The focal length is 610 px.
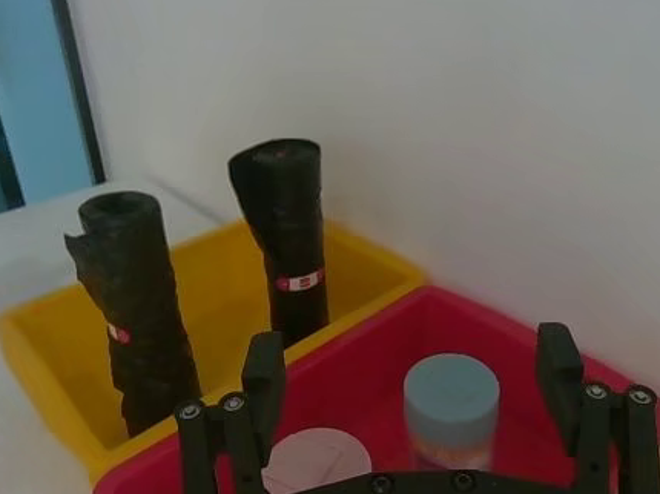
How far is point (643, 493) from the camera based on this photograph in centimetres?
12.3

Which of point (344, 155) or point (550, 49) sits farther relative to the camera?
point (344, 155)

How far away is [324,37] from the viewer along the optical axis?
43.3cm

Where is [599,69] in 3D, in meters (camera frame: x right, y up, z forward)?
(0.132, 0.087, 0.280)

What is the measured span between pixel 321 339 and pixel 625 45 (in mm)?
233

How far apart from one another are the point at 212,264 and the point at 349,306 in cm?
11.7

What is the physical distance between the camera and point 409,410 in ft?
1.007

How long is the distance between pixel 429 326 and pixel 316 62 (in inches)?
8.33

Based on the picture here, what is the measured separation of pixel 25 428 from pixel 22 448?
19mm

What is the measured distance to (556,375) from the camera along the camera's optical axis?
0.505 ft

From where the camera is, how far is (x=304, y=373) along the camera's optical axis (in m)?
0.351

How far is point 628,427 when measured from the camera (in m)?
0.137

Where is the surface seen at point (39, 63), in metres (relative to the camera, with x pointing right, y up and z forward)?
(-0.559, 0.356, 1.192)

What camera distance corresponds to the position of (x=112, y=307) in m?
0.346

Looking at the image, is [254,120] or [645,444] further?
[254,120]

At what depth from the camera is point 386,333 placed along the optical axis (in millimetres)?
391

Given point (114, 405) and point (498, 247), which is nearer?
point (498, 247)

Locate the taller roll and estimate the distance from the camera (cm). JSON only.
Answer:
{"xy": [280, 237], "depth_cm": 39.5}
